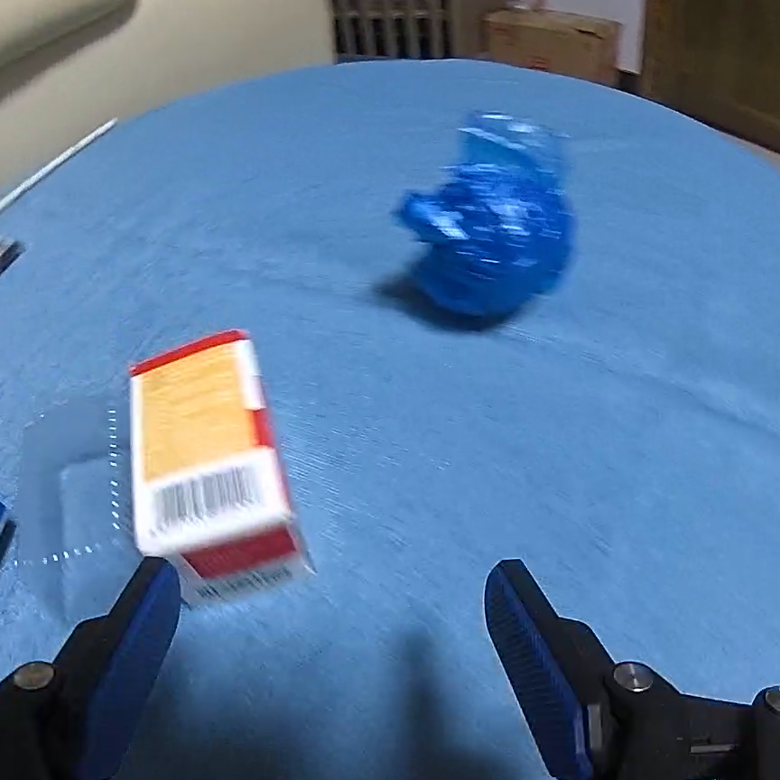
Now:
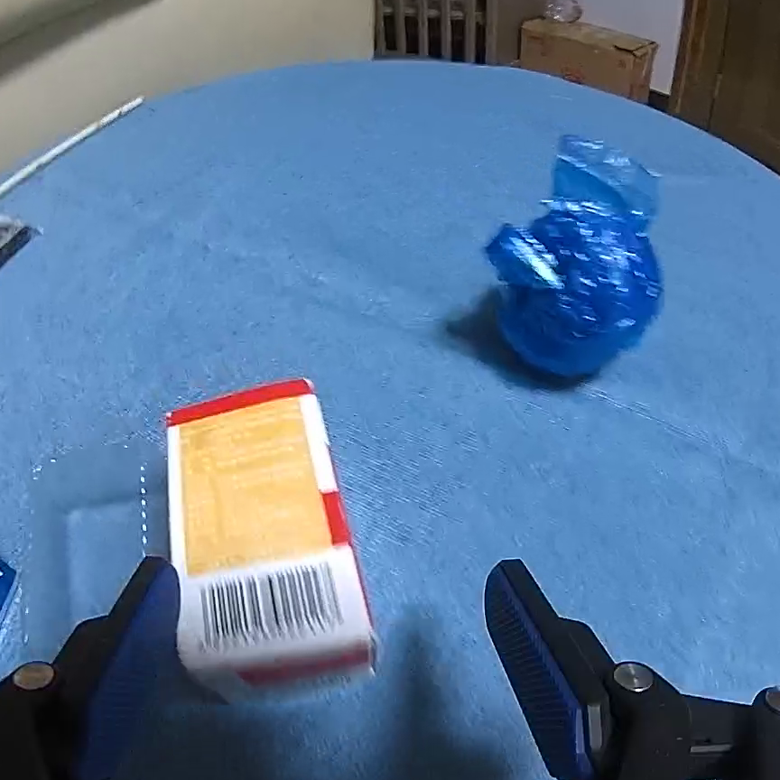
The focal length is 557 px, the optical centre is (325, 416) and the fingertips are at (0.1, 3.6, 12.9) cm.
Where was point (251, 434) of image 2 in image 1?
[196, 374]
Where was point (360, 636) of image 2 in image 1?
[278, 515]
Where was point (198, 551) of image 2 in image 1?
[152, 463]
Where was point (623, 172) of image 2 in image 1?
[529, 137]
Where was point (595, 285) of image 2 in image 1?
[493, 232]
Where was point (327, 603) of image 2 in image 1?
[252, 492]
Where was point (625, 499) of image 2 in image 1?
[539, 418]
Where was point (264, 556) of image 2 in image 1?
[203, 461]
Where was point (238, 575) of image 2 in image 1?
[183, 478]
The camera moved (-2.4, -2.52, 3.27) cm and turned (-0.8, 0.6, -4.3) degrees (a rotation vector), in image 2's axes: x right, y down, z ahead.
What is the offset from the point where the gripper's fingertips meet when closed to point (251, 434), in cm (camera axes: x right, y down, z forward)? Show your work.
Same point in image 1: (196, 374)
Lens distortion: small
With the camera's turn undone = (196, 374) rotated by (0.8, -0.6, 4.3) degrees = (193, 356)
Parallax in y = 356 − 434 = -78 px
Pixels from centre = 356 − 416 = -60 px
Depth = (focal length × move down − pixels from centre × move ahead) / parallax = (557 × (-2.52) − (-60) × 3.27) / (-78) = (-1403.64 − (-196.2)) / (-78) = -1207.44 / (-78) = 15.5 cm
Right of the camera = (x − centre x) × depth / focal length = (251 − 325) × 15.5 / 557 = -2.1 cm
Down from the camera = (y − centre y) × depth / focal length = (434 − 416) × 15.5 / 557 = 0.5 cm
Offset = (right, down, depth) − fingertips = (-2.1, 0.5, 15.5) − (0.1, 3.6, 12.9) = (-2.2, -3.1, 2.6) cm
Would closing now pinch that exact spot? no
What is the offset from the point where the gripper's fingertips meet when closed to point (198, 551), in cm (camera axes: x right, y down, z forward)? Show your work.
Same point in image 1: (152, 463)
Lens distortion: small
With the camera's turn undone = (152, 463) rotated by (0.8, -0.6, 4.3) degrees = (143, 442)
Parallax in y = 442 − 551 = -109 px
Pixels from centre = 442 − 416 = 26 px
Depth = (focal length × move down − pixels from centre × move ahead) / parallax = (557 × (-2.52) − 26 × 3.27) / (-109) = (-1403.64 − 85.02) / (-109) = -1488.66 / (-109) = 13.7 cm
Right of the camera = (x − centre x) × depth / focal length = (198 − 325) × 13.7 / 557 = -3.1 cm
Down from the camera = (y − centre y) × depth / focal length = (551 − 416) × 13.7 / 557 = 3.3 cm
Offset = (right, down, depth) − fingertips = (-3.1, 3.3, 13.7) − (0.1, 3.6, 12.9) = (-3.2, -0.3, 0.8) cm
Would closing now pinch that exact spot? maybe
